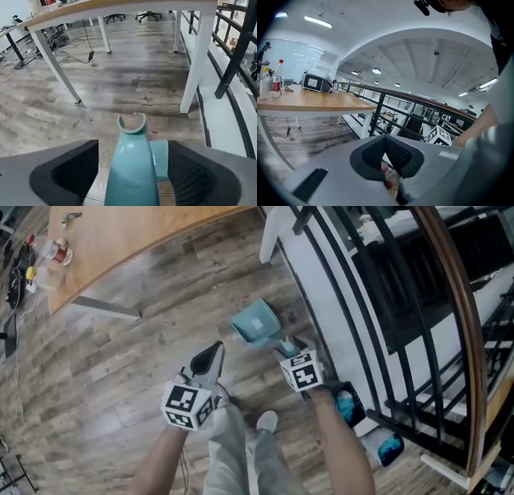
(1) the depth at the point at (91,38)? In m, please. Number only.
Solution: 2.08
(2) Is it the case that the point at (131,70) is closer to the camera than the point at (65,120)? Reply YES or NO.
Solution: NO
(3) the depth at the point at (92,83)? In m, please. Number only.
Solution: 1.22
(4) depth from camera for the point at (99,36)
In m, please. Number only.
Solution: 2.07
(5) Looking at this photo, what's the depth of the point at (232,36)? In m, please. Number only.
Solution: 4.43
